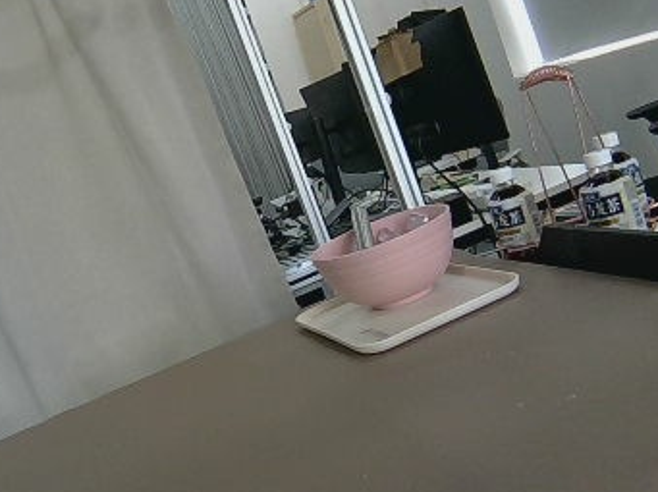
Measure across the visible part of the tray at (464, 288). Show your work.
Actual size ~ 25.2 cm
Edges: (322, 334), (518, 279)
Apparent size = sqrt((518 - 322)**2 + (334 - 279)**2) = 204 px
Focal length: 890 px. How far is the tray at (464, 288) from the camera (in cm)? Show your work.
Depth = focal length * actual size / apparent size = 890 * 25.2 / 204 = 109.9 cm
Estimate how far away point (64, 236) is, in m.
1.898
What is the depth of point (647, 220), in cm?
107.2
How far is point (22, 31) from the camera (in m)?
1.888
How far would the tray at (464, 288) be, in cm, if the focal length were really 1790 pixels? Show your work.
Depth = focal length * actual size / apparent size = 1790 * 25.2 / 204 = 221.1 cm
